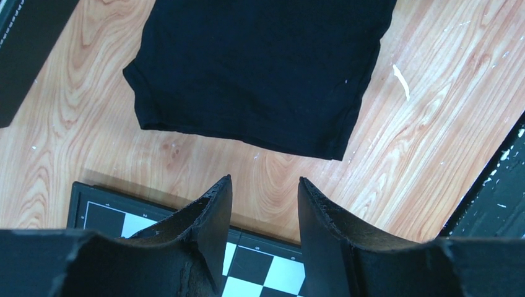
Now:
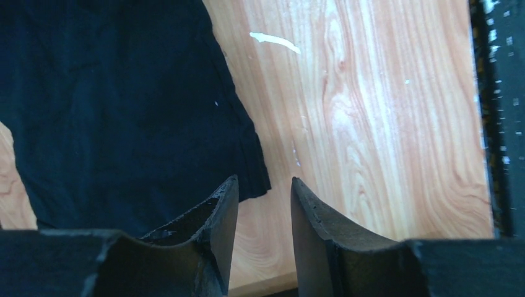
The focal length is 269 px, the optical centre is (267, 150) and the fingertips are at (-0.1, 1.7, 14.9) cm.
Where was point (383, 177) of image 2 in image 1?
[386, 205]
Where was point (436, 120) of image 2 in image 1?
[436, 194]
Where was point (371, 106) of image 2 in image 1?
[415, 161]
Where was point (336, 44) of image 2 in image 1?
[429, 113]
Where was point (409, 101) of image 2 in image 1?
[434, 174]
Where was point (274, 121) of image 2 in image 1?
[360, 125]
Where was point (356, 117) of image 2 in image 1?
[402, 161]
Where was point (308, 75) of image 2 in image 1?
[400, 116]
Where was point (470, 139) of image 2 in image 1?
[441, 217]
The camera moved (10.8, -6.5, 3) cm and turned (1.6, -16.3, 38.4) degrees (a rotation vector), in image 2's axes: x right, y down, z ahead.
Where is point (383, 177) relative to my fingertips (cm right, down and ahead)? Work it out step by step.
In image 1: (386, 205)
Lens distortion: small
With the camera's turn undone = (386, 205) rotated by (-1.6, 16.3, -38.4) degrees = (503, 92)
Shift in x = 503 − 383 = 120 px
Pixels from centre = 503 − 267 = 236 px
Depth = (focal length × move right − pixels from centre × move ahead) ÷ shift = (269 × 10.8 − 236 × 3) ÷ 120 = (2905.2 − 708) ÷ 120 = 2197.2 ÷ 120 = 18.3 cm
Right of the camera = (x − centre x) × depth ÷ focal length = (383 − 267) × 18.3 ÷ 269 = 7.9 cm
Down from the camera = (y − centre y) × depth ÷ focal length = (177 − 150) × 18.3 ÷ 269 = 1.8 cm
Offset = (right, down, depth) − fingertips = (7.9, 1.8, 18.3) − (-0.1, 1.7, 14.9) = (8.0, 0.1, 3.4) cm
Between the fingers? no
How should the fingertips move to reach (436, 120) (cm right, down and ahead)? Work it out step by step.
In image 1: (436, 194)
Lens distortion: small
With the camera's turn undone = (436, 194) rotated by (-1.6, 16.3, -38.4) degrees = (554, 39)
Shift in x = 554 − 436 = 118 px
Pixels from centre = 554 − 267 = 287 px
Depth = (focal length × move right − pixels from centre × move ahead) ÷ shift = (269 × 10.8 − 287 × 3) ÷ 118 = (2905.2 − 861) ÷ 118 = 2044.2 ÷ 118 = 17.3 cm
Right of the camera ≈ 11.0 cm
Down from the camera ≈ -2.0 cm
Offset = (right, down, depth) − fingertips = (11.0, -2.0, 17.3) − (-0.1, 1.7, 14.9) = (11.1, -3.7, 2.4) cm
Between the fingers? no
